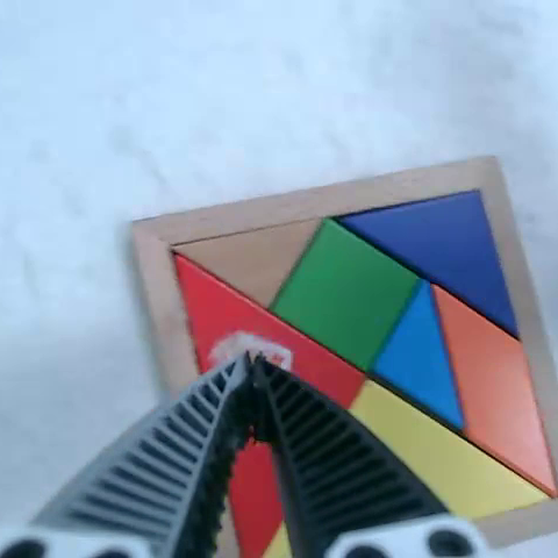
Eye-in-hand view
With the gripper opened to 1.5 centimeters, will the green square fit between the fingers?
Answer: No
